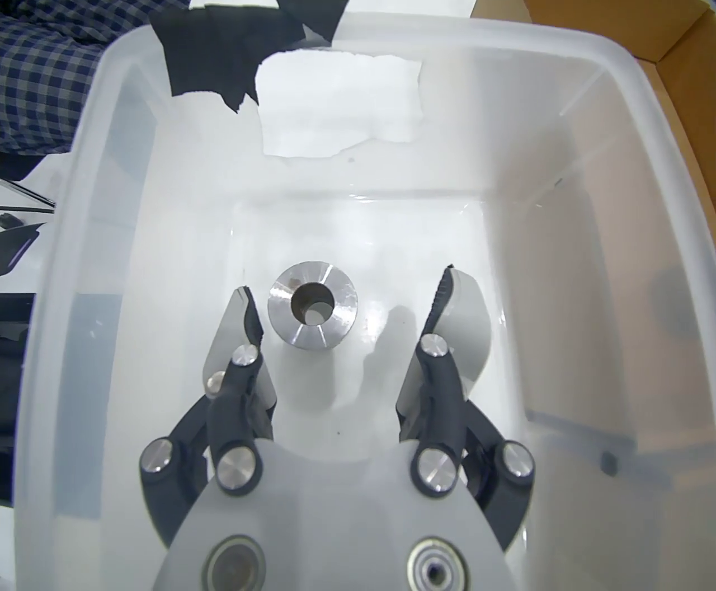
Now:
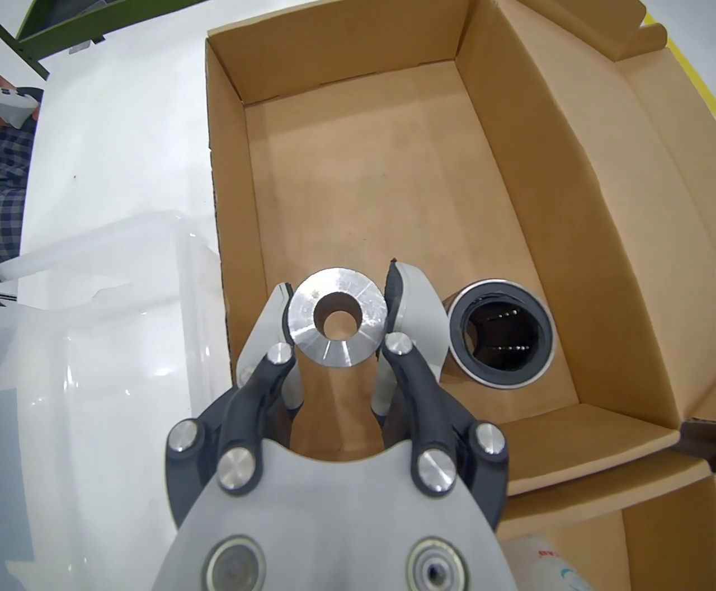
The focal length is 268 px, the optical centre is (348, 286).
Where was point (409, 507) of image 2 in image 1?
on the gripper
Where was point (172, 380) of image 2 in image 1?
[382, 285]
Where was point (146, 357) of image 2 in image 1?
[349, 252]
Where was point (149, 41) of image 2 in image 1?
out of view
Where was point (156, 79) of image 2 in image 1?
out of view
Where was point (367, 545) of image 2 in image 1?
on the gripper
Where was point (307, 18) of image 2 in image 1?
out of view
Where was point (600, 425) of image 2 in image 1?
out of view
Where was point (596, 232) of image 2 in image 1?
out of view
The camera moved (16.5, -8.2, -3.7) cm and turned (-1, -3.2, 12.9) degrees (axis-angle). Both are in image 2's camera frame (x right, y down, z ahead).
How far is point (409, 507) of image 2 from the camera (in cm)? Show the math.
Same point in image 1: it moves with the camera, so can't triangulate
Depth ≈ 5.2 cm
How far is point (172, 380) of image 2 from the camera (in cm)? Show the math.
Same point in image 1: (382, 285)
Lens distortion: small
With the camera's turn undone = (382, 285) rotated by (1, 3.2, -12.9) degrees = (396, 271)
Shift in x = 396 − 172 = 224 px
Pixels from centre = 396 − 348 = 48 px
Depth = (focal length × move right − pixels from centre × move ahead) / shift = (268 × 16.5 − 48 × (-3.7)) / 224 = (4422 − (-177.6)) / 224 = 4599.6 / 224 = 20.5 cm
